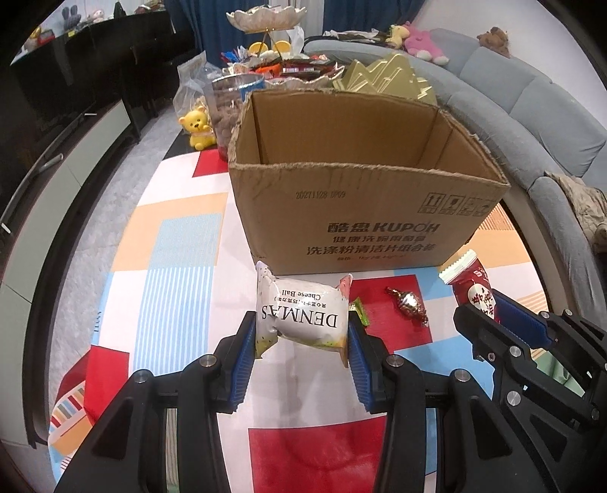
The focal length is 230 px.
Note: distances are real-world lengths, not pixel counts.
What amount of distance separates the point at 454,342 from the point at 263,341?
0.760 ft

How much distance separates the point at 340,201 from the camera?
15.4cm

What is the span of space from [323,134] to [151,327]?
12.04 inches

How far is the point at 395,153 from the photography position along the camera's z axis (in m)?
0.27

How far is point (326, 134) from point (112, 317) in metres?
0.36

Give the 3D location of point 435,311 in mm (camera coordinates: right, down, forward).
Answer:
(156, 63, 234)

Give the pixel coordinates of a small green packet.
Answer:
(360,313)

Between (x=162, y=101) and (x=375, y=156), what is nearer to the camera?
(x=375, y=156)

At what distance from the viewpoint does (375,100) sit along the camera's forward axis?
209mm

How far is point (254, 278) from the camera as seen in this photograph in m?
0.26

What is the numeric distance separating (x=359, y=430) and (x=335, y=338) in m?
0.15

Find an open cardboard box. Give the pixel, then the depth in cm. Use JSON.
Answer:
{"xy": [364, 216], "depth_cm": 16.9}

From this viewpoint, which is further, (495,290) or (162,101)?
(162,101)

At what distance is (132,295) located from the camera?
0.24m

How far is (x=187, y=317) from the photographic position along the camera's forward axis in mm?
231

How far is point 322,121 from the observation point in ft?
0.77

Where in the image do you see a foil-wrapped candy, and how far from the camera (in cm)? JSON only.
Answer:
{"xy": [408, 303], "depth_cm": 22.5}

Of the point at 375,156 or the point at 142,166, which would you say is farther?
the point at 142,166

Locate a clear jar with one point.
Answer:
[231,110]

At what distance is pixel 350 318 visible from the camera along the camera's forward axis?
0.11 metres

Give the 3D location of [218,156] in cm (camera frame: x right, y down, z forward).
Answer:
(-15.1, -18.6, 38.1)
